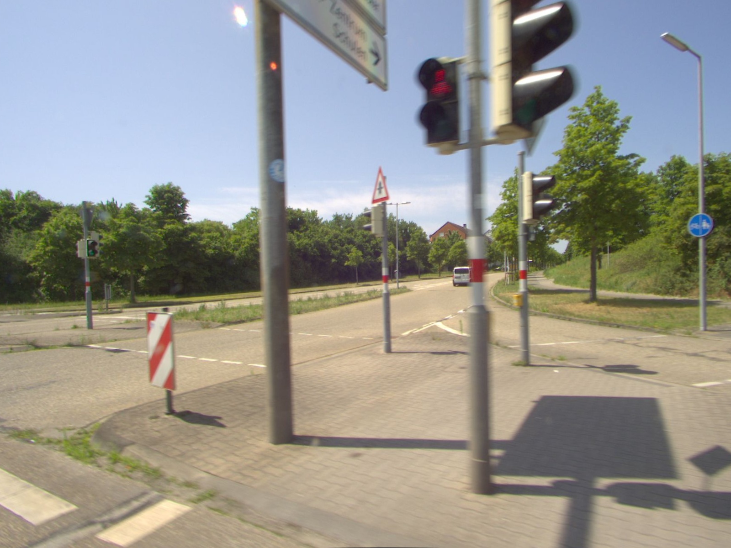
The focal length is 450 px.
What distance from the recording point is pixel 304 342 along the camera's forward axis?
10.7m

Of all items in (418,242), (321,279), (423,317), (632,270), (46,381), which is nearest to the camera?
(46,381)

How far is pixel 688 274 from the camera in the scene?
72.2ft

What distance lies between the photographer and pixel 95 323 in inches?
689

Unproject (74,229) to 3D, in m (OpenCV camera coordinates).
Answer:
(-24.86, -3.65, 39.37)

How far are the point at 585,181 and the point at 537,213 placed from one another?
42.0 ft

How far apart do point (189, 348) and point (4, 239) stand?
4504 cm

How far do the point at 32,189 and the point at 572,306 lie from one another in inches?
2028

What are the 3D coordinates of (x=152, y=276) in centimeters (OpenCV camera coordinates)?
(-2046, 26, 4400)

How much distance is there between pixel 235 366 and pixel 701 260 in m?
26.0

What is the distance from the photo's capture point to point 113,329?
14.8 metres

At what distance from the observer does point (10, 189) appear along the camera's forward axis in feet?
168

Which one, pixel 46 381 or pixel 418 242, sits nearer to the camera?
pixel 46 381

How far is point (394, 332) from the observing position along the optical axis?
13.1 m

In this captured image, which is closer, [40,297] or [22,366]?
[22,366]

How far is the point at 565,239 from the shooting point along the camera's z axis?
19.1 m

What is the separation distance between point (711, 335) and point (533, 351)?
227 inches

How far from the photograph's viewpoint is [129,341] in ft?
39.2

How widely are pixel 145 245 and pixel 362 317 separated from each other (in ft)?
76.3

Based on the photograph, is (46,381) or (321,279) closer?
(46,381)

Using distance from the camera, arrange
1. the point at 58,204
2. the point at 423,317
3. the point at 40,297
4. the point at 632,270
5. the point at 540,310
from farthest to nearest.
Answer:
the point at 58,204 → the point at 40,297 → the point at 632,270 → the point at 540,310 → the point at 423,317

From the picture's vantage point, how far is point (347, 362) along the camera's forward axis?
8.33 m

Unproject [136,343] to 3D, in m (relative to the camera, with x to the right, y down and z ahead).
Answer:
(-5.71, 1.68, 11.41)
